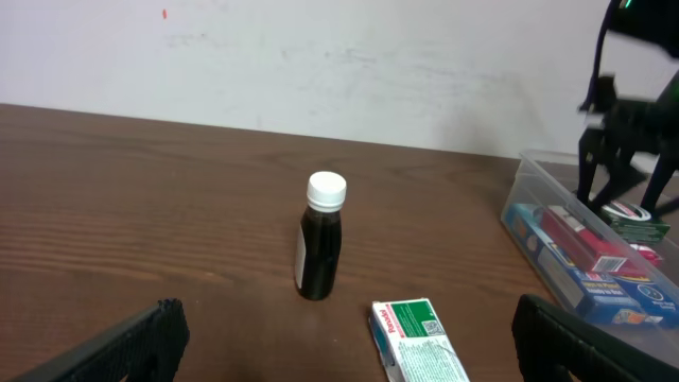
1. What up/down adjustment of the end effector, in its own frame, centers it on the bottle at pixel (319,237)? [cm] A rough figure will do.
8 cm down.
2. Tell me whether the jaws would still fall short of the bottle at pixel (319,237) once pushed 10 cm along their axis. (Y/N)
Y.
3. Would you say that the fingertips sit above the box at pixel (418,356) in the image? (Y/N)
Y.
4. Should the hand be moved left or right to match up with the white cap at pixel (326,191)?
Left.
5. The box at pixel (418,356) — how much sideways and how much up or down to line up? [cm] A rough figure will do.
6 cm to the right, 14 cm down.
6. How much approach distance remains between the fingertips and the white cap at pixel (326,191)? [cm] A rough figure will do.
Around 16 cm.
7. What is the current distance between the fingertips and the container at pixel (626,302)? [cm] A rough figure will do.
Around 35 cm.
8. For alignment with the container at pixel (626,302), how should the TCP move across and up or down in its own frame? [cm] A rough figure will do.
26 cm to the right, 16 cm down.
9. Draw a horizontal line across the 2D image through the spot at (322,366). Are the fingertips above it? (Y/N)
Y.
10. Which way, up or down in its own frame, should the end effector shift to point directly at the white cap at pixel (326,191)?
Down.
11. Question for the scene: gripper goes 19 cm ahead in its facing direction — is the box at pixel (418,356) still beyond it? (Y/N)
N.
